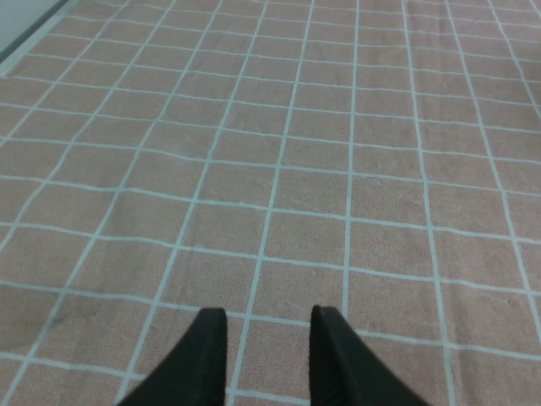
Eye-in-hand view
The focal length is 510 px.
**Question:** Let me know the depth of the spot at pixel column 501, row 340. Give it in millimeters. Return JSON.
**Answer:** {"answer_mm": 256}

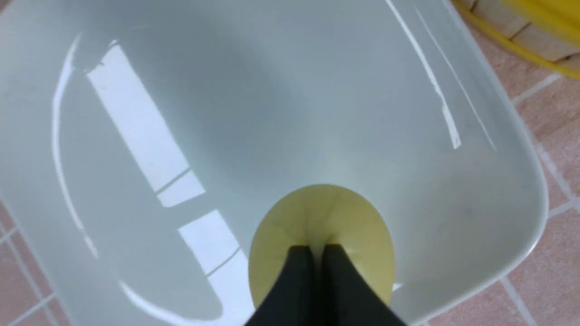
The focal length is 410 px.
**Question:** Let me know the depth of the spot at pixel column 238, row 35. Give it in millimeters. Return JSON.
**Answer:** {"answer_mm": 203}

